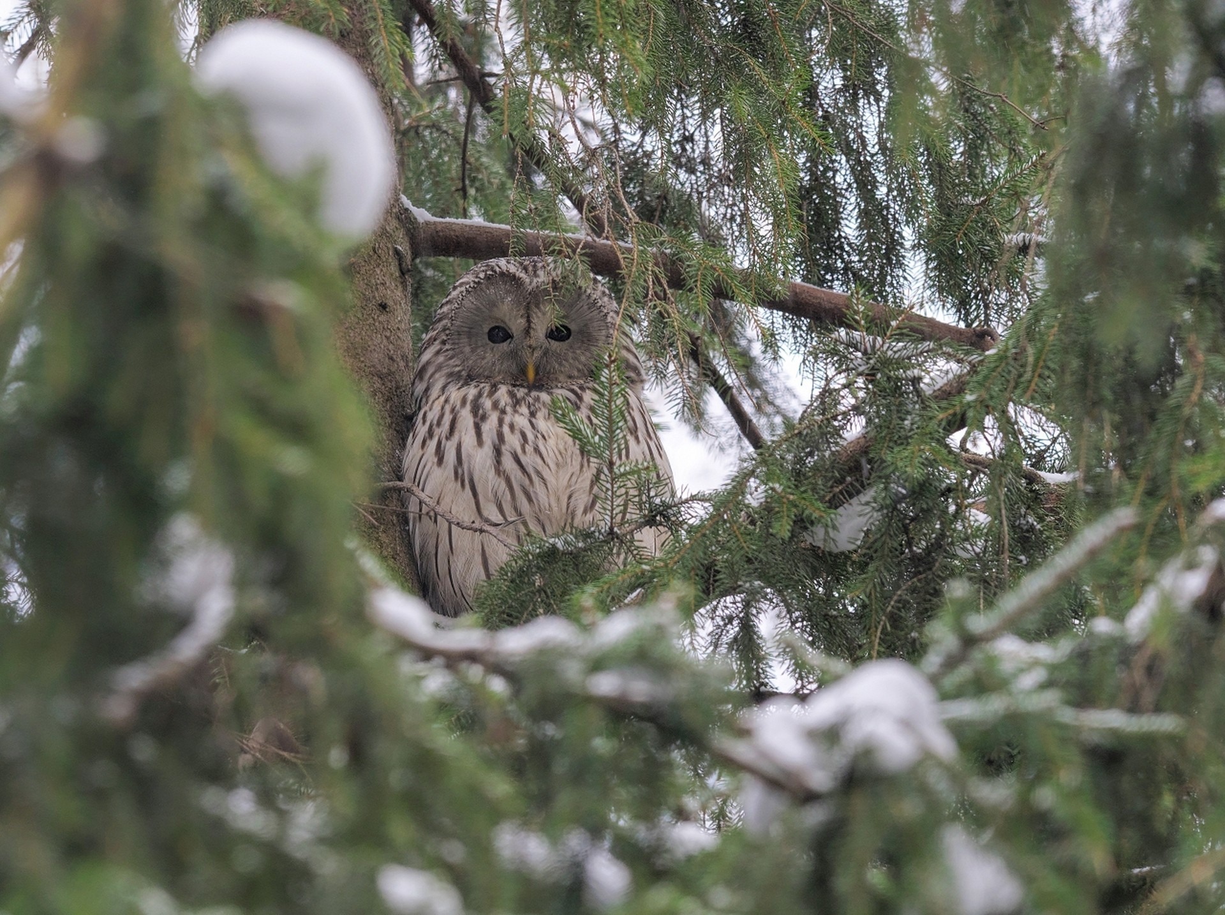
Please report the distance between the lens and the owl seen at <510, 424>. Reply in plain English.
Its depth is about 6.3 feet.
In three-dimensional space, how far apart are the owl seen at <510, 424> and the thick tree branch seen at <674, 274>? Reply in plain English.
I get 1.0 feet.
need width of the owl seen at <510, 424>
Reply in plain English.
0.9 feet, roughly.
